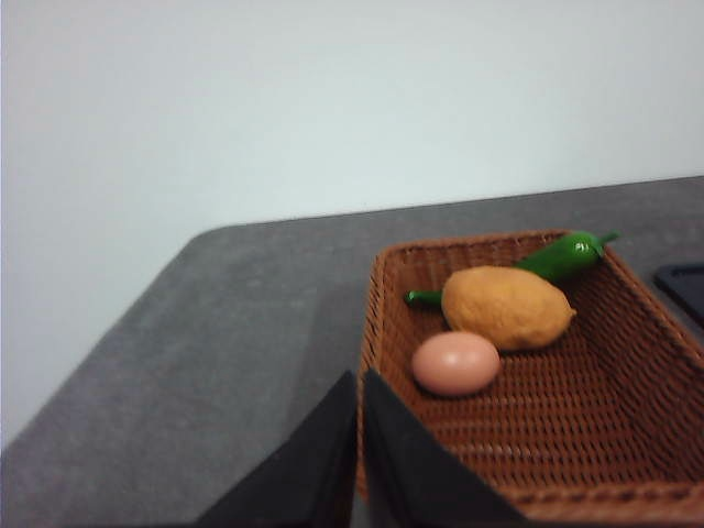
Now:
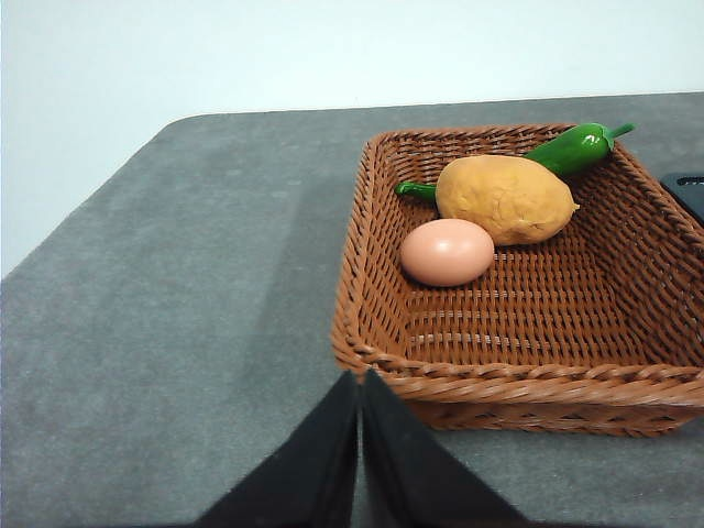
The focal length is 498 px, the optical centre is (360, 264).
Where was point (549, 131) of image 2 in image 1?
[543, 238]
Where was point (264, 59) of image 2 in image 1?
[279, 176]
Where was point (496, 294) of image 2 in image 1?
[505, 401]
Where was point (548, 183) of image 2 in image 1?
[544, 293]
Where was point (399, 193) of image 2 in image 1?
[409, 301]
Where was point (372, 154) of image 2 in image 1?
[380, 269]
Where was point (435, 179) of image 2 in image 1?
[440, 287]
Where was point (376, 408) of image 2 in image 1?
on the gripper
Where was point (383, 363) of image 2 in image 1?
hidden
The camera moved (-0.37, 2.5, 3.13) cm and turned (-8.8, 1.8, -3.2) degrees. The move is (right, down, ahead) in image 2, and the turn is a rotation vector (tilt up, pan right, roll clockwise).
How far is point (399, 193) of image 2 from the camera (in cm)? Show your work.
In image 1: (409, 301)
Lens distortion: small
With the camera's turn undone = (409, 301) rotated by (8.8, -1.8, 3.2) degrees = (393, 227)
Parallax in y = 227 − 193 = 34 px
Pixels from centre = 227 − 264 = -37 px
Depth = (focal length × move down − pixels from centre × move ahead) / parallax = (498 × 2.5 − (-37) × 3.13) / 34 = (1245 − (-115.81)) / 34 = 1360.81 / 34 = 40.0 cm
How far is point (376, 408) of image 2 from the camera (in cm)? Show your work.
In image 1: it moves with the camera, so can't triangulate
Depth by eye ≈ 10.0 cm
